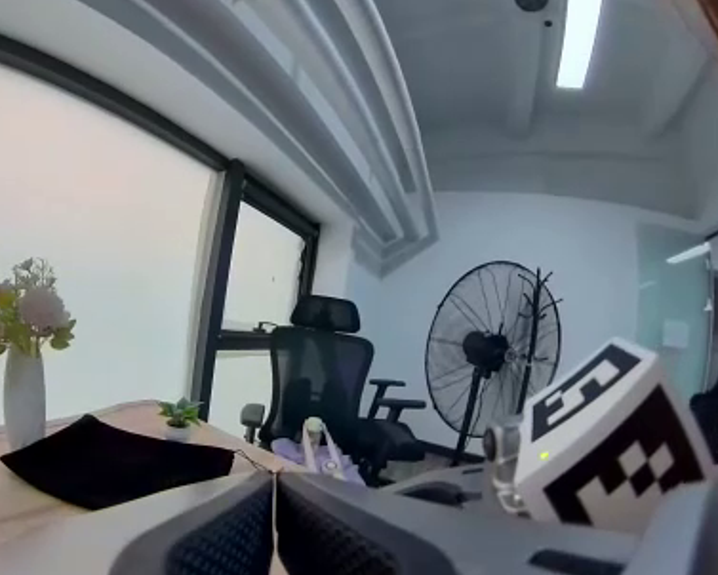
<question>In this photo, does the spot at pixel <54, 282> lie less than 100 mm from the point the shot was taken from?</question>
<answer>No</answer>
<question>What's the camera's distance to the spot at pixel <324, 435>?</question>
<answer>About 1235 mm</answer>
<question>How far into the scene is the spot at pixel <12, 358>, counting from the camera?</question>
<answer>About 223 mm</answer>
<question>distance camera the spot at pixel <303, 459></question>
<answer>About 1092 mm</answer>
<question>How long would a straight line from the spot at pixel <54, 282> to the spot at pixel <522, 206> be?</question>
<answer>About 3461 mm</answer>
